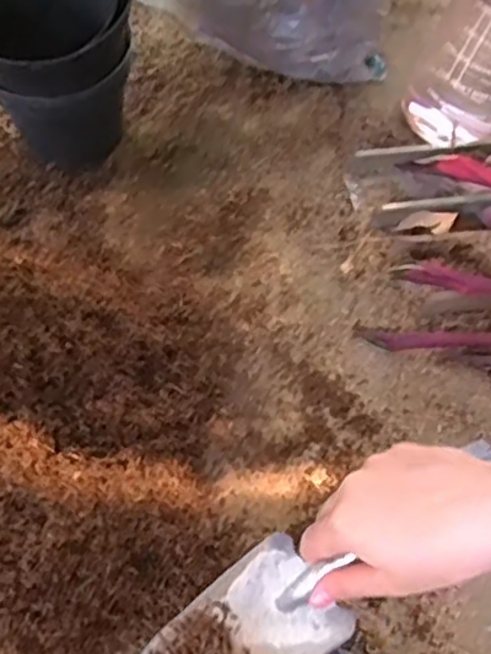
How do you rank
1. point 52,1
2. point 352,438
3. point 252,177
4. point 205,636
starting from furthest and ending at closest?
point 252,177 > point 52,1 > point 352,438 > point 205,636

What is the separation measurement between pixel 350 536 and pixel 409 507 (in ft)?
0.113

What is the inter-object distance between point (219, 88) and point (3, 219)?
30.2cm

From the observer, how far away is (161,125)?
844 mm

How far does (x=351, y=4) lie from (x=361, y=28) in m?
0.027

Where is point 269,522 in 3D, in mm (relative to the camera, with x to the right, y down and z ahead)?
(20, 164, 599)

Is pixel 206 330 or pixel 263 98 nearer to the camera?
pixel 206 330

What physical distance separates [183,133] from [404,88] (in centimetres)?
26.1

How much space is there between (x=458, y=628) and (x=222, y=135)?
1.821 ft

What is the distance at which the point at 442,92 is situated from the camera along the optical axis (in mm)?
830

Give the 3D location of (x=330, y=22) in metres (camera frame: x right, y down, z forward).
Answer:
(0.090, -0.320, 0.819)

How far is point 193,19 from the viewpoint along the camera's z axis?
2.811 feet

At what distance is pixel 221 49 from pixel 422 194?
0.299m

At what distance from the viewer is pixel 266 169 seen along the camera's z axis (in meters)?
0.823

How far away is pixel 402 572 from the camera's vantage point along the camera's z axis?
0.365 meters

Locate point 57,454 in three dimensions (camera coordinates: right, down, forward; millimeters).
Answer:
(-148, 101, 564)

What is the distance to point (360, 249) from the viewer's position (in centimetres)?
74.9

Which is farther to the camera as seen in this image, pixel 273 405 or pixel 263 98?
pixel 263 98

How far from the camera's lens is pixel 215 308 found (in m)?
0.712

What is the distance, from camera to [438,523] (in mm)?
357

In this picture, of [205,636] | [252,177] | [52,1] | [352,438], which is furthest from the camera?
[252,177]

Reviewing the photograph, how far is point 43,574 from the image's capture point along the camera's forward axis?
50.1 centimetres

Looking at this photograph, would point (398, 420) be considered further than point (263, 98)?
No
